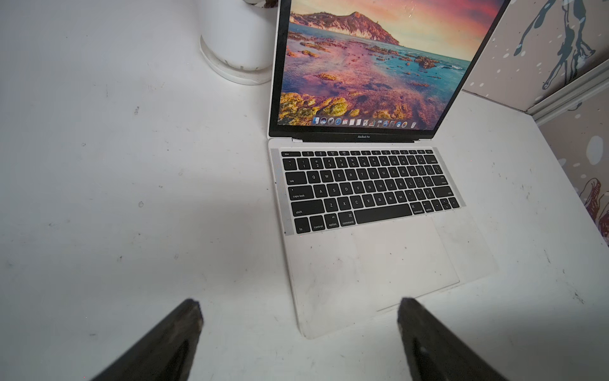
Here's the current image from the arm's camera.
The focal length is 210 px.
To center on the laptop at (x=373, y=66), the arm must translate right.
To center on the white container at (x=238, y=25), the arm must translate left.
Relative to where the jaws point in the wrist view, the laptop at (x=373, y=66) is 9.2 cm up.
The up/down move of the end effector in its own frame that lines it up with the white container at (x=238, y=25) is 12.9 cm up.
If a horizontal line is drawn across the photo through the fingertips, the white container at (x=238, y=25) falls above it.
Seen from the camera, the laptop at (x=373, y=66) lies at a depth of 25.7 cm.
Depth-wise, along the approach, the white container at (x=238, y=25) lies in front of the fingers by 22.3 cm.
